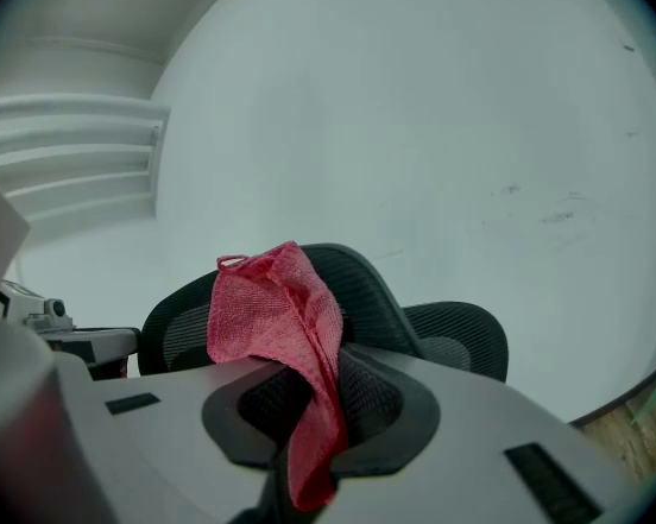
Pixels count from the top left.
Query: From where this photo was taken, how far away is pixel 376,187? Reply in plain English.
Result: Roughly 34.7 cm from the viewpoint.
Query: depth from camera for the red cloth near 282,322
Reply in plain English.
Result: That's 10.5 cm.
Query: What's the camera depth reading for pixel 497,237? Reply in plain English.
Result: About 27.3 cm.
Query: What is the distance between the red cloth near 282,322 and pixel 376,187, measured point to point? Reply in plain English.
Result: approx 33.4 cm
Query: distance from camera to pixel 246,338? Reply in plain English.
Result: It's about 10.7 cm away.
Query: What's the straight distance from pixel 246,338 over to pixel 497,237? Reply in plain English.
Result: Approximately 43.2 cm.
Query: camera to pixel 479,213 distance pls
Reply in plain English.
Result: Somewhere near 27.8 cm.
